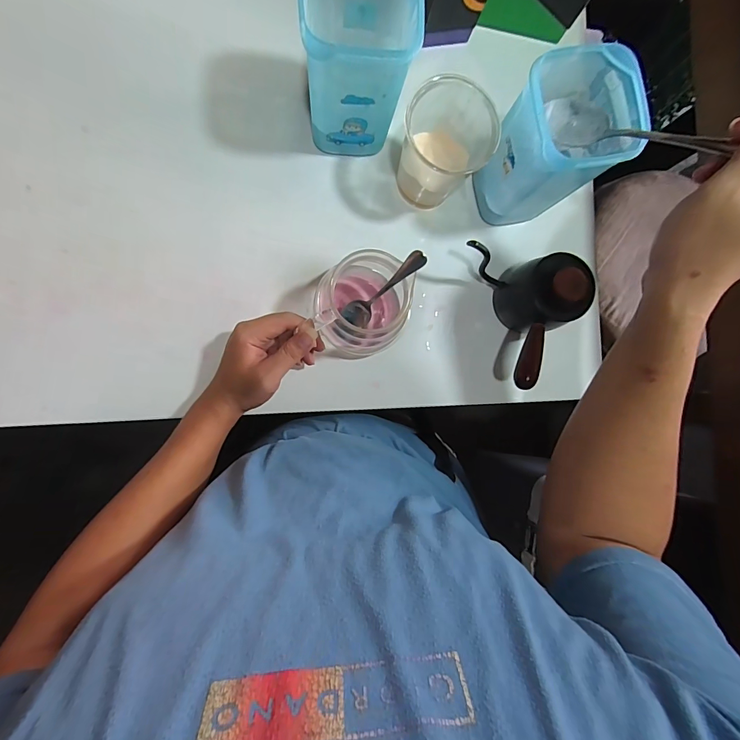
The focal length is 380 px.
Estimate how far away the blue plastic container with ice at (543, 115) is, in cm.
38.9
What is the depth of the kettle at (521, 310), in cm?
41.5
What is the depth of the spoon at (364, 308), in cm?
38.3
